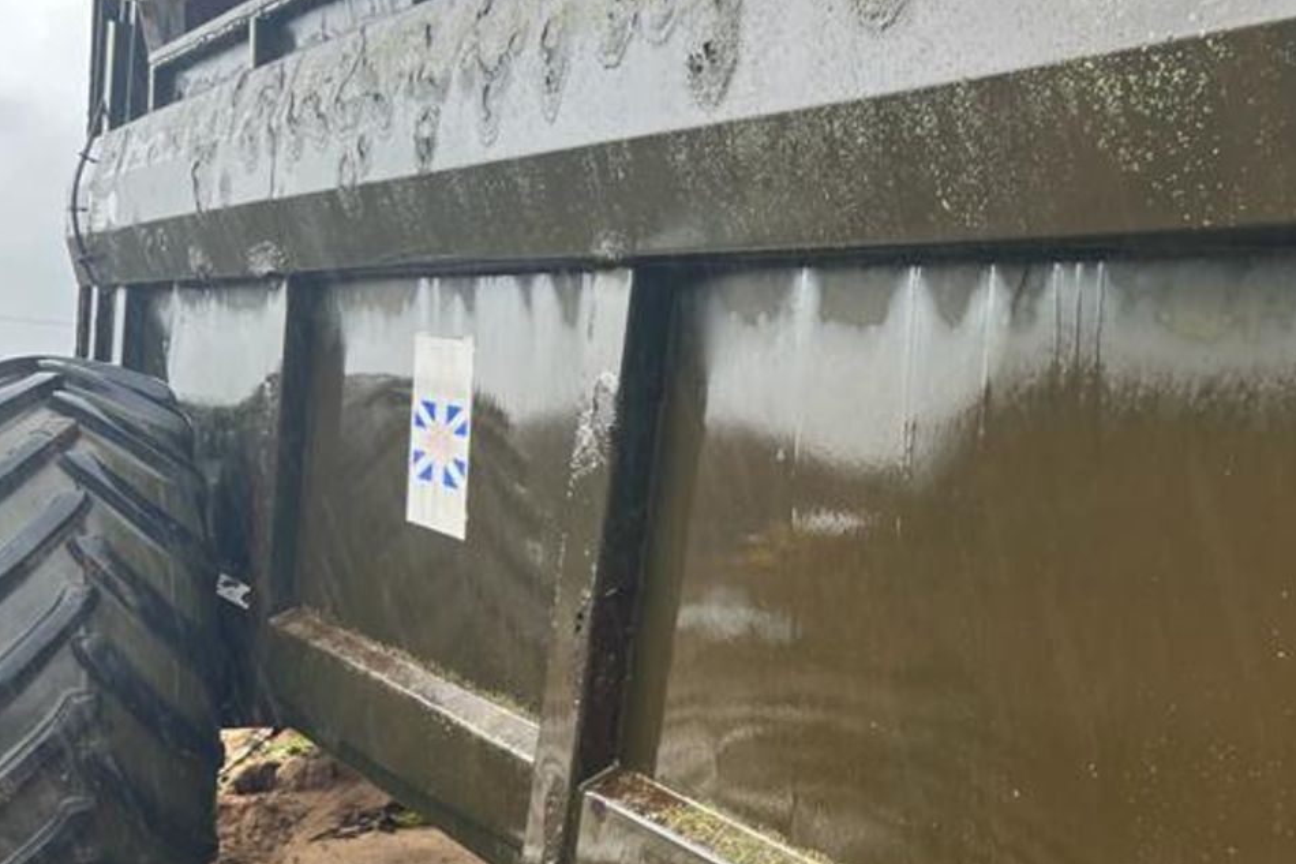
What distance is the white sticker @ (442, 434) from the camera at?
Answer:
3.79m
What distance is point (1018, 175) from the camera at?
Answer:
2.38m
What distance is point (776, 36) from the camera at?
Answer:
2.76m
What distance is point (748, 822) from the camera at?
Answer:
2.90m
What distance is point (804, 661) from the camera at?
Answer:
2.79m
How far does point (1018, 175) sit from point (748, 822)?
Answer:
0.97m
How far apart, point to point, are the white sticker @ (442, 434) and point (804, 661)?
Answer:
1.23m
